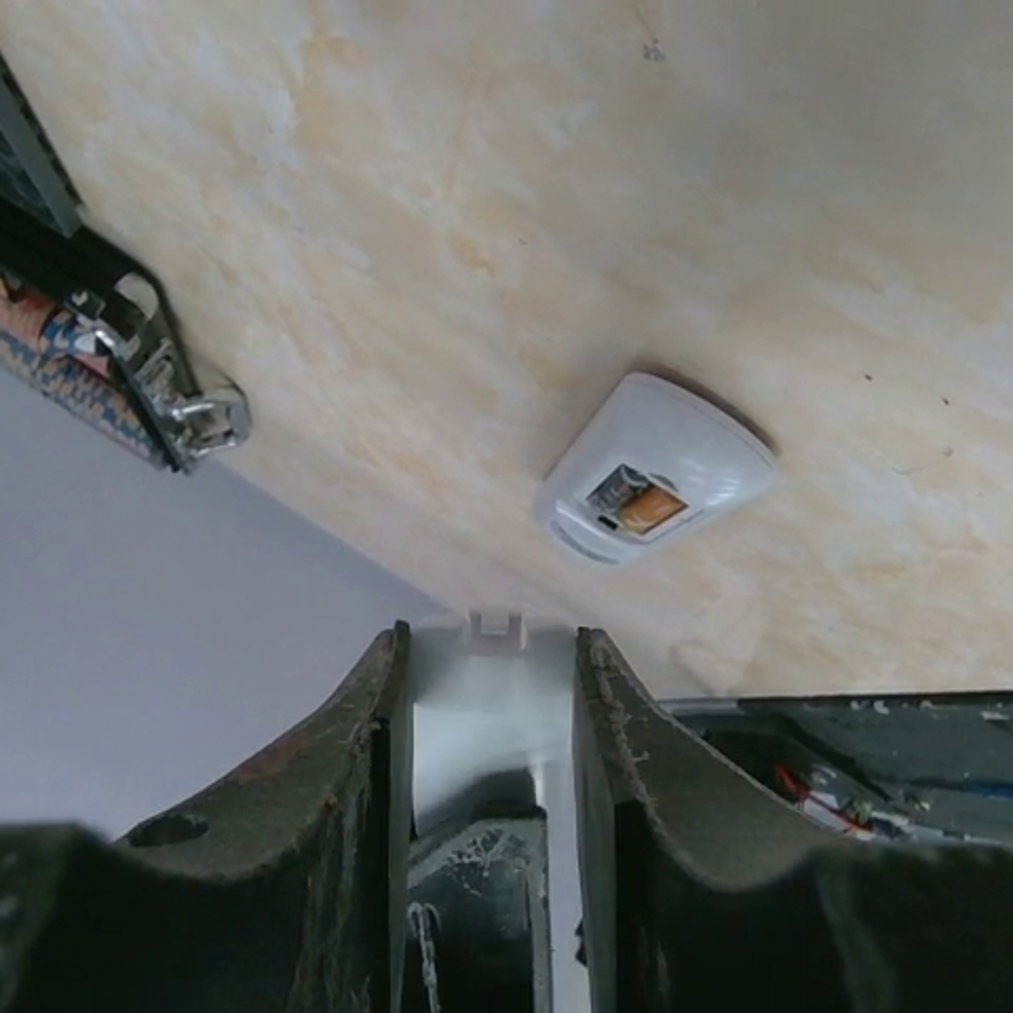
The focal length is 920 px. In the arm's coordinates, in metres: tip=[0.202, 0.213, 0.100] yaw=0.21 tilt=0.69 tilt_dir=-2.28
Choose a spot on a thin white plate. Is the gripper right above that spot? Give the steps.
Thin white plate: pixel (484, 708)
Going straight down, the gripper lands at: (499, 638)
Error right in the picture ≈ 0.004 m
Error up in the picture ≈ -0.006 m
Picture right, in the arm's axes = (cos(yaw), sin(yaw)) = (cos(0.21), sin(0.21)) = (0.978, 0.208)
Picture up, in the arm's axes = (-sin(yaw), cos(yaw)) = (-0.208, 0.978)
Move = error right × picture right + error up × picture up = 0.004 × (0.978, 0.208) + (-0.006) × (-0.208, 0.978) = (0.005, -0.005) m
Goal = tip + move = (0.202, 0.213) + (0.005, -0.005) = (0.207, 0.208) m
Distance to move = √(0.005² + (-0.005)²) = 0.007 m
Lined up (within 0.02 m)? 0.007 < 0.02, so yes
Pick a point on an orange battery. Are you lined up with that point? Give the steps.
Orange battery: pixel (648, 505)
Going straight down, the gripper lands at: (499, 638)
Error right in the picture ≈ 0.004 m
Error up in the picture ≈ -0.097 m (as if seen from straight overhead; perspective puts the point's pixel above the landing spot)
Picture right, in the arm's axes = (cos(yaw), sin(yaw)) = (cos(0.21), sin(0.21)) = (0.978, 0.208)
Picture up, in the arm's axes = (-sin(yaw), cos(yaw)) = (-0.208, 0.978)
Move = error right × picture right + error up × picture up = 0.004 × (0.978, 0.208) + (-0.097) × (-0.208, 0.978) = (0.024, -0.094) m
Goal = tip + move = (0.202, 0.213) + (0.024, -0.094) = (0.226, 0.119) m
Distance to move = √(0.024² + (-0.094)²) = 0.097 m
Lined up (within 0.02 m)? 0.097 ≥ 0.02, so no
